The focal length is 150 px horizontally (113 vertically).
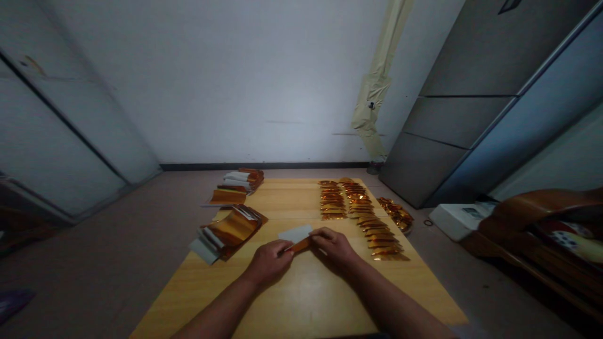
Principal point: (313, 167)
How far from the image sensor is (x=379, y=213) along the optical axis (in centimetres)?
54.2

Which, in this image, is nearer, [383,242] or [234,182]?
[383,242]

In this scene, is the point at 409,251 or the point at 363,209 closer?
the point at 409,251

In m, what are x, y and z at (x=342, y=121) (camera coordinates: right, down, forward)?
(0.301, -0.621, 1.522)

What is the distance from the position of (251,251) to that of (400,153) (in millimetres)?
1404

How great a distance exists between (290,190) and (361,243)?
14.15 inches

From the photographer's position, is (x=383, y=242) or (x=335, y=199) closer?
(x=383, y=242)

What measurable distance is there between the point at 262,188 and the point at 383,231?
501mm

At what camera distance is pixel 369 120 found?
61.15 inches

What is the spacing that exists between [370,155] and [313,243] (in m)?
1.676

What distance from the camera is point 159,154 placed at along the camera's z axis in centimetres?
151.2

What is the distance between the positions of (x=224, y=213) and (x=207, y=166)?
1.594 meters

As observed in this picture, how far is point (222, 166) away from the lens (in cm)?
183.2

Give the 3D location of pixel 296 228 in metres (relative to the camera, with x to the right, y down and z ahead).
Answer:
(-0.050, 0.250, 0.458)

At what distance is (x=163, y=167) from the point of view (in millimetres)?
1693

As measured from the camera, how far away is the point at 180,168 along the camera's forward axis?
1710 millimetres

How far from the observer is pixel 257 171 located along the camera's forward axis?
0.672 m

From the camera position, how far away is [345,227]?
1.543 feet

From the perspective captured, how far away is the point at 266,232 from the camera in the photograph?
0.443 m

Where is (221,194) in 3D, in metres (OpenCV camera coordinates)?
(-0.371, 0.147, 0.598)

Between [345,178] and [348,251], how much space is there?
0.463 metres
